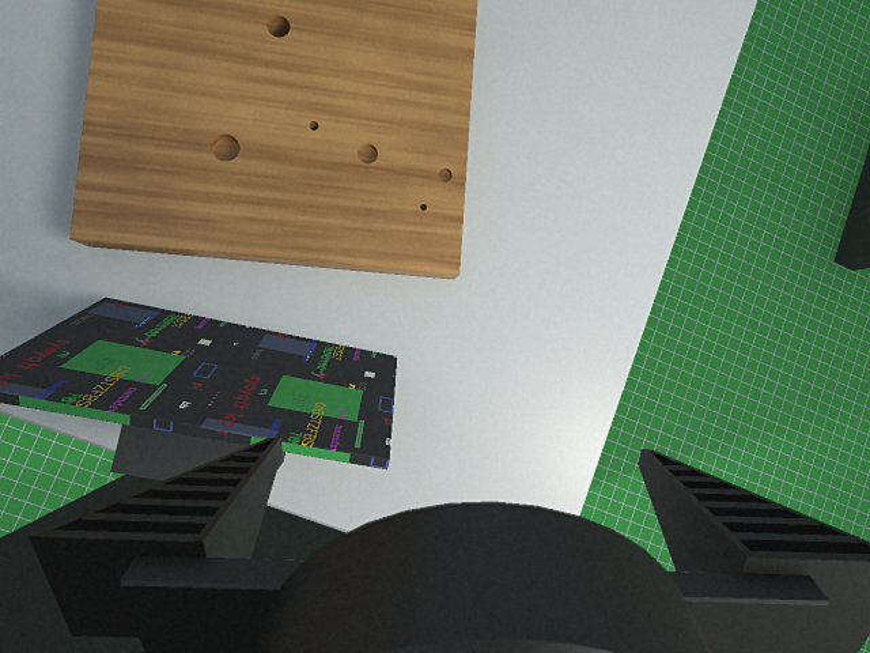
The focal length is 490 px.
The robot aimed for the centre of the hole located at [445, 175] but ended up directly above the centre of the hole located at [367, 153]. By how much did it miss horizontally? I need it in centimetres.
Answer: 4.6
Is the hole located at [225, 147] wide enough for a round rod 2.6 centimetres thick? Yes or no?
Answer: No
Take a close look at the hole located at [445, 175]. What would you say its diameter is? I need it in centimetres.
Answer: 0.8
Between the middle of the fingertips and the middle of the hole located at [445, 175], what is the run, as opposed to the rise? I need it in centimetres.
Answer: 13.2
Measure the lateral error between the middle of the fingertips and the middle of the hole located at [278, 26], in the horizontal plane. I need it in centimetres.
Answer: 22.5
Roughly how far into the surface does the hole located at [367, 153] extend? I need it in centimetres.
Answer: 0.5
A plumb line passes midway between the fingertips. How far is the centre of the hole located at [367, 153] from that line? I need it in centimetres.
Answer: 14.3
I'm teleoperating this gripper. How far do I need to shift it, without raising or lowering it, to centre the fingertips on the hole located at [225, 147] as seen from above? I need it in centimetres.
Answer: 17.4
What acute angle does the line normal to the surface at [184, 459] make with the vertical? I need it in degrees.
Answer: 0
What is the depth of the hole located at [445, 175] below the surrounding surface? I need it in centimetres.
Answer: 0.3
